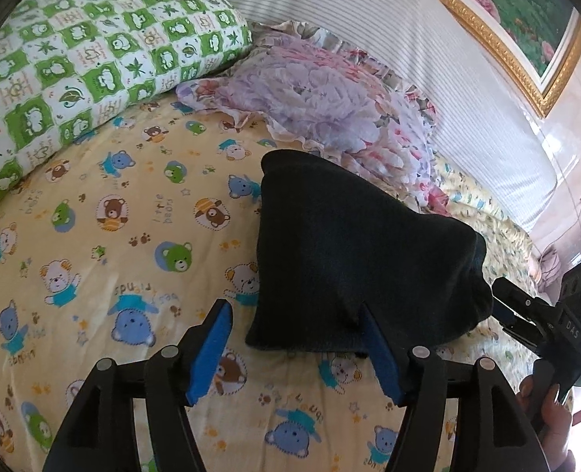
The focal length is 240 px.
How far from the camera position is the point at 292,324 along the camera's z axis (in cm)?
11.9

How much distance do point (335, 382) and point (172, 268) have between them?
0.135 meters

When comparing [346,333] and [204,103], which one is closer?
[346,333]

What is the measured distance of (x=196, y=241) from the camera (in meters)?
0.168

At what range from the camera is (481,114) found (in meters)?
0.406

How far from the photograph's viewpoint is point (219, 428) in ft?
0.323

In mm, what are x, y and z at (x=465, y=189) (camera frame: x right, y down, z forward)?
(419, -114, 467)

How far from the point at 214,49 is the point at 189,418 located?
1.373 ft

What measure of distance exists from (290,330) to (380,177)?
283mm

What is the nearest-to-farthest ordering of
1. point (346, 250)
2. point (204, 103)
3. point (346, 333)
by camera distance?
1. point (346, 333)
2. point (346, 250)
3. point (204, 103)

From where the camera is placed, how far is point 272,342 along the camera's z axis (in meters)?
0.118

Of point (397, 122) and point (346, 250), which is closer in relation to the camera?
point (346, 250)

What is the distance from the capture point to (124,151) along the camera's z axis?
0.608 ft

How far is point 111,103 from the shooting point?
17.5 cm

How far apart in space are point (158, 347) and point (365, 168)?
321 mm

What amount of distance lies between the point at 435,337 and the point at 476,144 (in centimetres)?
57.4

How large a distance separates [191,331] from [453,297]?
19.2 centimetres

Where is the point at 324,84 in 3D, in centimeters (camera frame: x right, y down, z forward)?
(4.7, -21.6, 29.7)

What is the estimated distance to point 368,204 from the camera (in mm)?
164

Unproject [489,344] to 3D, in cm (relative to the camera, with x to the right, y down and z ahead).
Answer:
(25.5, 13.8, 21.1)

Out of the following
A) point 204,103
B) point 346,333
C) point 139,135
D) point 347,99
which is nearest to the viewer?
point 346,333

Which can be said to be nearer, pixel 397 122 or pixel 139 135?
pixel 139 135

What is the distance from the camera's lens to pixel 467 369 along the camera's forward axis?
60mm
